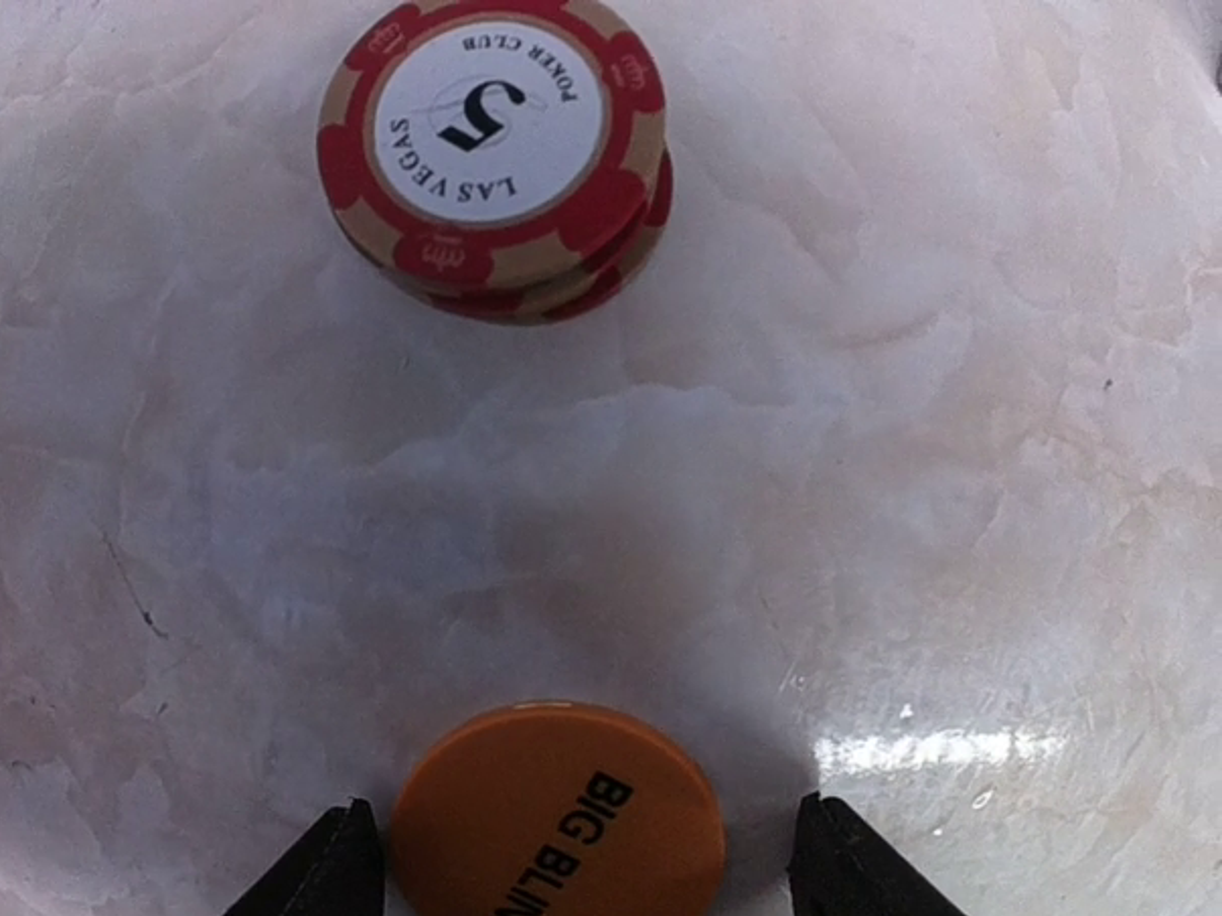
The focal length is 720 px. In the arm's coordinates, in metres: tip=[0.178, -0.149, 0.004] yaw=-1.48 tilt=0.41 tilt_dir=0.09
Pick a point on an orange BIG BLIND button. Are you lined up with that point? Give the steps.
Orange BIG BLIND button: at (558, 842)
Spot straight below the gripper: (584, 842)
Gap right in the image ~ -0.003 m
Gap up in the image ~ 0.001 m
Image right, in the arm's axes = (cos(yaw), sin(yaw)) = (cos(-1.48), sin(-1.48)) = (0.091, -0.996)
Image up, in the arm's axes = (-sin(yaw), cos(yaw)) = (0.996, 0.091)
Move = gap right * image right + gap up * image up = -0.003 * (0.091, -0.996) + 0.001 * (0.996, 0.091) = (0.001, 0.003) m
Target = tip + move = (0.178, -0.149) + (0.001, 0.003) = (0.179, -0.146) m
Distance to move = sqrt(0.001**2 + 0.003**2) = 0.003 m
Lined up (within 0.02 m)? 0.003 < 0.02, so yes
